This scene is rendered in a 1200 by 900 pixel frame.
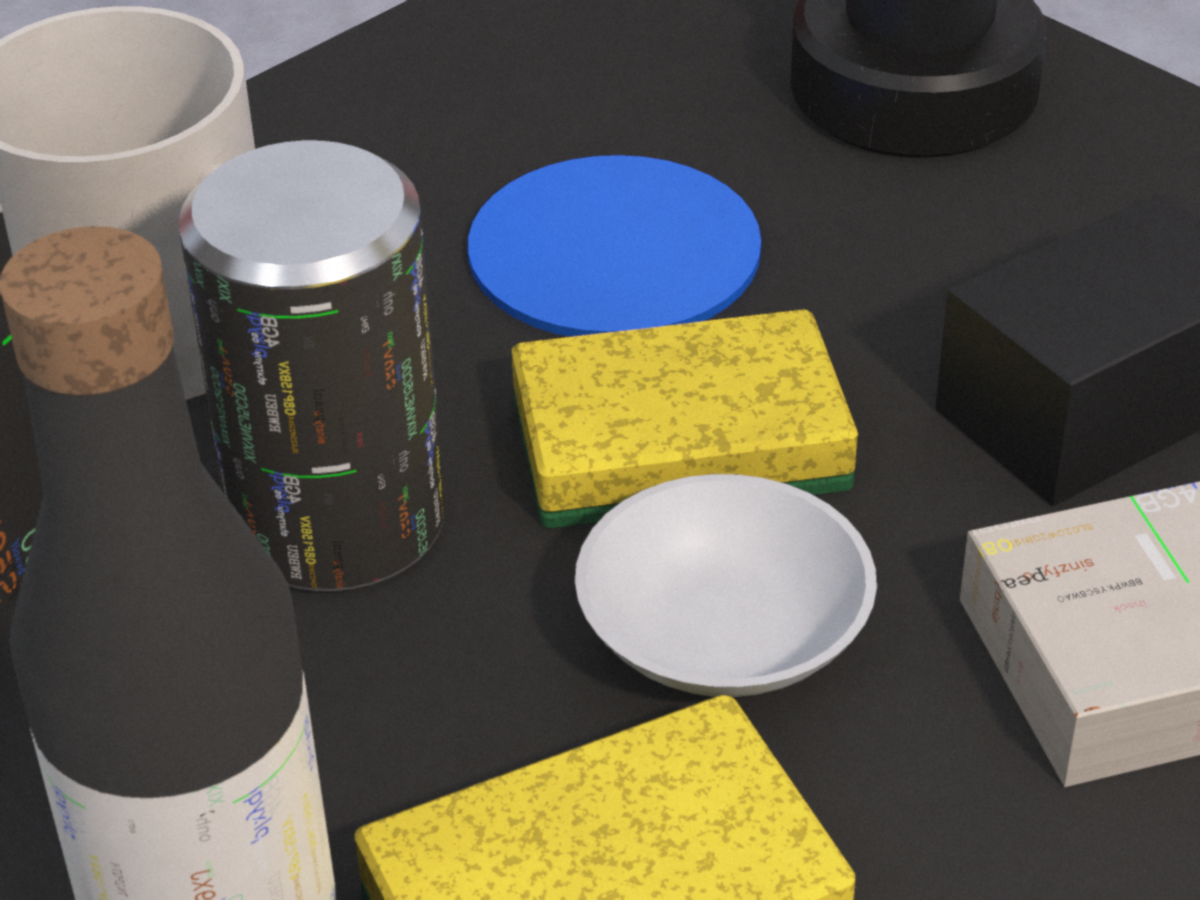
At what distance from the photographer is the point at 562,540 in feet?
2.36

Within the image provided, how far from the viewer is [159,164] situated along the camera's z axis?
712 millimetres

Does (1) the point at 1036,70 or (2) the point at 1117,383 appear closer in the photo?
(2) the point at 1117,383

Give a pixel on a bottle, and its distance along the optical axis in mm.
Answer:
(150, 608), 472 mm

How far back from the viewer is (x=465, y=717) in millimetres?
666

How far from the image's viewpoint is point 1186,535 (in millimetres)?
673

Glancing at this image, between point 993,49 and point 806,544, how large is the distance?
0.25 m

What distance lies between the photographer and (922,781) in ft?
2.12

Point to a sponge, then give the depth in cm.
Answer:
[680, 411], 72.6 cm

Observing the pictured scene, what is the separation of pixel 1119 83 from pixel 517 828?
439 mm

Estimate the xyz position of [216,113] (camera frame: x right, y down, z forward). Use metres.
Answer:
(-0.117, -0.103, 0.722)

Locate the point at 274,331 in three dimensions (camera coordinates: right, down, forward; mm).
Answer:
(-87, -32, 633)

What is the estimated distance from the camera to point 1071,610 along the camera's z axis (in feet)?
2.14

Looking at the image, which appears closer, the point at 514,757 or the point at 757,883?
the point at 757,883

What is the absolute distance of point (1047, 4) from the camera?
2446 mm

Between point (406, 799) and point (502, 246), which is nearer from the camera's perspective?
point (406, 799)

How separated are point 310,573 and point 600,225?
19.9 cm

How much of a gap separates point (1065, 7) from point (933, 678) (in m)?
1.88

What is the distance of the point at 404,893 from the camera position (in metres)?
0.59
